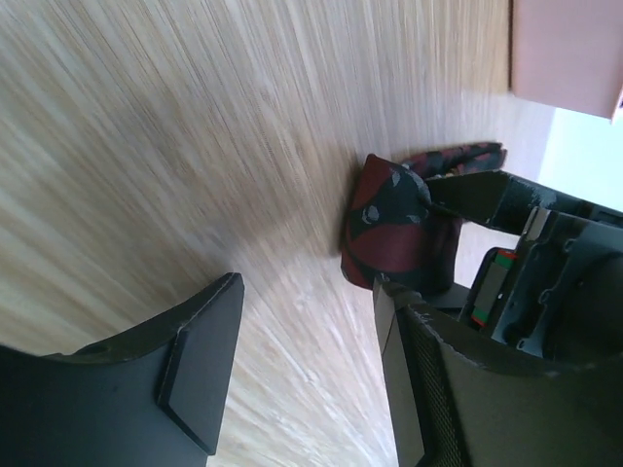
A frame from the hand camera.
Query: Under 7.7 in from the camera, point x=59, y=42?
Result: Yep.
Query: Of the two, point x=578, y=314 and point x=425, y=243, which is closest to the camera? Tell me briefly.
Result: I'd say point x=578, y=314.
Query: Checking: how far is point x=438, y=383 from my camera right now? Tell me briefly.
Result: Roughly 3.0 in from the viewpoint.
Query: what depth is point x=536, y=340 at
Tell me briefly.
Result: Somewhere near 5.5 in.
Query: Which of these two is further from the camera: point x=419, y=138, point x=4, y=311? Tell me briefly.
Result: It would be point x=419, y=138.
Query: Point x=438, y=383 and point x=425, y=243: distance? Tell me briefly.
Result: My estimate is 4.2 in.
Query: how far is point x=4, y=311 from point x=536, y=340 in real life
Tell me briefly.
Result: It comes to 6.6 in.
